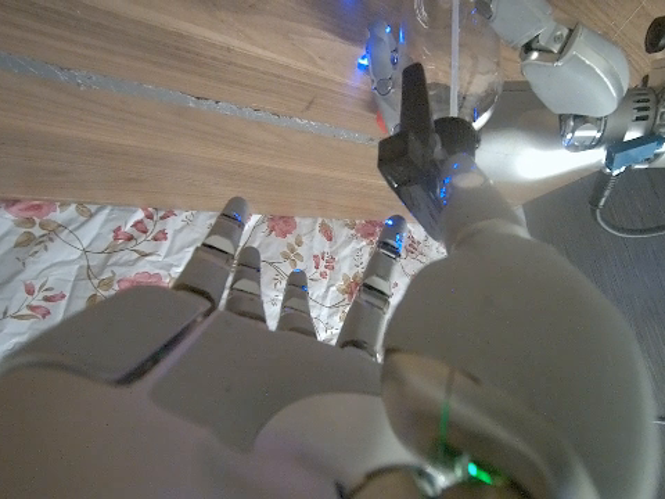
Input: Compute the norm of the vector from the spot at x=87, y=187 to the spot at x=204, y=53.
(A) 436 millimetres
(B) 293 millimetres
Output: B
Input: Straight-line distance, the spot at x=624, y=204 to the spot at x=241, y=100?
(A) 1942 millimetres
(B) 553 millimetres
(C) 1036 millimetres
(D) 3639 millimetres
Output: A
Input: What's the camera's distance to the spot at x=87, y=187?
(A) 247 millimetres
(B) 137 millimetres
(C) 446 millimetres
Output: C
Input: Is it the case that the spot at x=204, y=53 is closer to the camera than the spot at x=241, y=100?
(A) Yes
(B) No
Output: A
